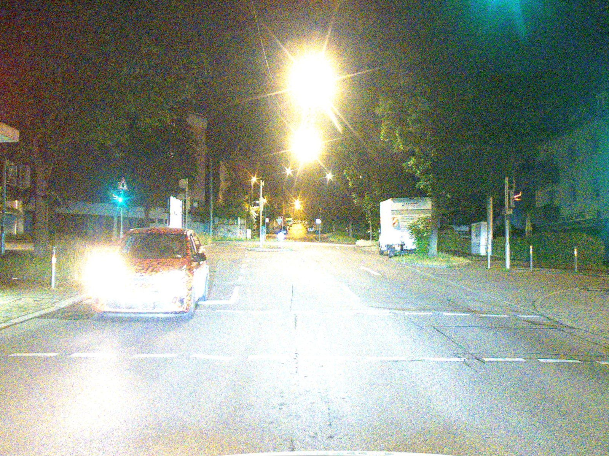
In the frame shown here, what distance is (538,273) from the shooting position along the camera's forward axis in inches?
839

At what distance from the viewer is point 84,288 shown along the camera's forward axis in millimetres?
14016

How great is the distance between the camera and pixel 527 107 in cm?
2691

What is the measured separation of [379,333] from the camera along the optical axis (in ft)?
29.7

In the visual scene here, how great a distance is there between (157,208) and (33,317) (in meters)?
45.2

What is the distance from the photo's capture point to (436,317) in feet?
35.6

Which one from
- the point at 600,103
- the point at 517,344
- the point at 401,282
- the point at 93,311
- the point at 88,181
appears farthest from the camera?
the point at 88,181

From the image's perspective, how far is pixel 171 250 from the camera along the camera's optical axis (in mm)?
12854

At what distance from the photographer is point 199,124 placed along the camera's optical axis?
72653 millimetres

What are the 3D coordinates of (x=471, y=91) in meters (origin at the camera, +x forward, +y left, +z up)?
(24.45, -6.69, 5.20)

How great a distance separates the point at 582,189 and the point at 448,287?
2798 centimetres

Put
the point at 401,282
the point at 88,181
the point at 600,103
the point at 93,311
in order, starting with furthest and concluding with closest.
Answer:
the point at 88,181 > the point at 600,103 > the point at 401,282 > the point at 93,311

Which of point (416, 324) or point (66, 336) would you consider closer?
point (66, 336)

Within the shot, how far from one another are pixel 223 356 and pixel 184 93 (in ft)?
53.9

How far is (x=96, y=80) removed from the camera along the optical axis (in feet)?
55.9

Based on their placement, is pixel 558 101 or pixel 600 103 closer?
pixel 558 101

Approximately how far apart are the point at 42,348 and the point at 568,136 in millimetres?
41497

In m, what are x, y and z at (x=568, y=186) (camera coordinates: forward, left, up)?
(42.46, -18.34, 2.79)

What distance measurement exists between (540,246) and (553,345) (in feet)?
68.3

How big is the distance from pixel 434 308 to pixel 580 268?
1373 cm

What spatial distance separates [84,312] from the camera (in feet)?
37.4

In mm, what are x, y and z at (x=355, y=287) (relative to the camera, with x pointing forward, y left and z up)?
(16292, -1359, -1508)

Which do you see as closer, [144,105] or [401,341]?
[401,341]
